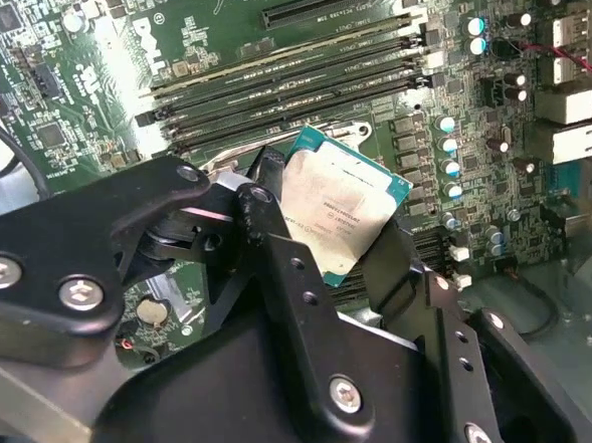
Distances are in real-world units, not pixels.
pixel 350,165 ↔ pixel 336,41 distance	0.099 m
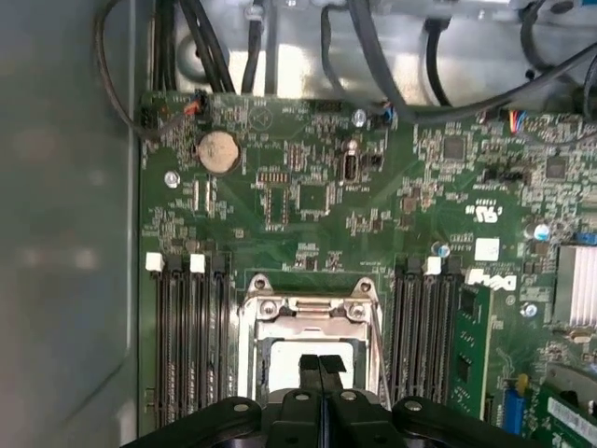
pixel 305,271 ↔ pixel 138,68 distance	0.133 m
